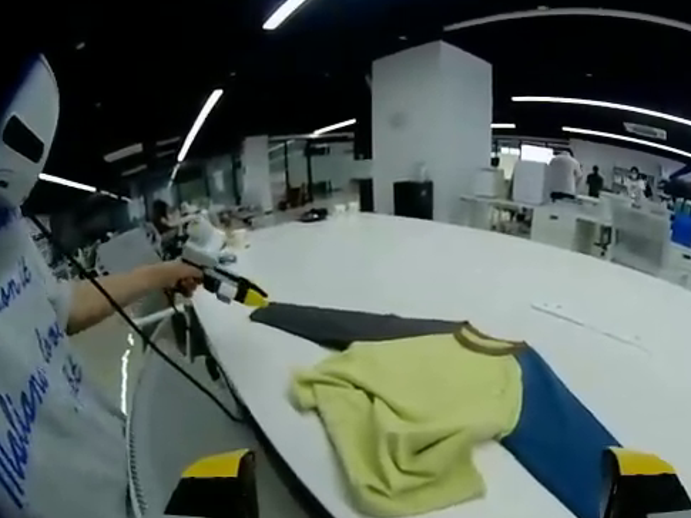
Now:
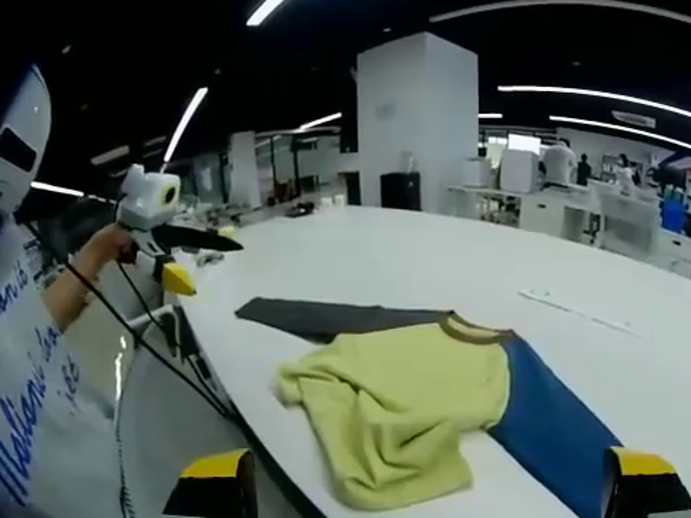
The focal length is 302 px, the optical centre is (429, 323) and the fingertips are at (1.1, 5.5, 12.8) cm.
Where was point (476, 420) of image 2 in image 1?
[490, 430]
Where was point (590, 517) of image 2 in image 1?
out of view
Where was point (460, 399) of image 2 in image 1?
[474, 409]
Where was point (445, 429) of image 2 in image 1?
[459, 438]
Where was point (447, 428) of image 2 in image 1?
[462, 438]
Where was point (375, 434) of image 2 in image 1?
[390, 442]
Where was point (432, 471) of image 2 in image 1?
[446, 480]
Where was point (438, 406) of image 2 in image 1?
[452, 416]
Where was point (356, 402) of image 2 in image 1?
[372, 409]
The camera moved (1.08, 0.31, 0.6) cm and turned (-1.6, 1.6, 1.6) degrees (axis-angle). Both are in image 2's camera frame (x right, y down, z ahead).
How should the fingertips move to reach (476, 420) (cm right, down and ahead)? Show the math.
Same point in image 1: (490, 430)
Lens distortion: small
Corrected for the turn = (490, 430) rotated by (1.6, -1.6, -1.6) degrees = (484, 418)
Parallax in x = 484 − 476 = 8 px, too small to triangulate
Depth by eye ≈ 33.2 cm
Right of the camera ≈ 5.5 cm
Down from the camera ≈ 11.2 cm
Offset = (right, down, depth) − fingertips = (5.5, 11.2, 33.2) − (1.1, 5.5, 12.8) = (4.4, 5.7, 20.4) cm
Would closing now pinch that exact spot? no
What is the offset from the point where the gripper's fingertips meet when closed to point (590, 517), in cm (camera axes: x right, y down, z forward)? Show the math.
Same point in image 1: out of view, so can't triangulate
Depth by eye ≈ 22.6 cm
Right of the camera ≈ 16.3 cm
Down from the camera ≈ 19.6 cm
Offset = (right, down, depth) − fingertips = (16.3, 19.6, 22.6) − (1.1, 5.5, 12.8) = (15.2, 14.1, 9.8) cm
Would closing now pinch that exact spot? no
